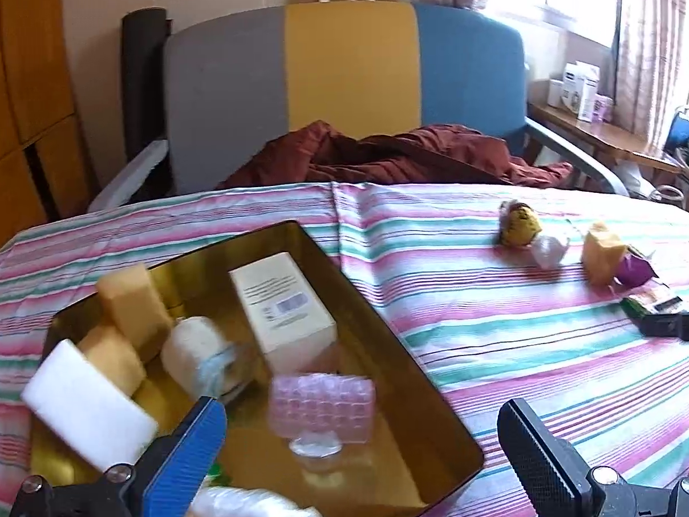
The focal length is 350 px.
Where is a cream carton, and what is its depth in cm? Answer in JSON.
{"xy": [286, 311], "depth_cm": 24.2}
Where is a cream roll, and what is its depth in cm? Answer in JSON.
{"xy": [198, 359], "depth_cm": 22.4}
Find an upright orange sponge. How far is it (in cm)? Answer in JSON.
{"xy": [603, 251], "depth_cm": 32.5}
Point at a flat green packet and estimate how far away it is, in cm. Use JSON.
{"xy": [651, 302], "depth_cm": 30.5}
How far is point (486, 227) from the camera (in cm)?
43.1
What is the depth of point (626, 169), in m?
0.931
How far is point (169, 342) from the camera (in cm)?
23.9
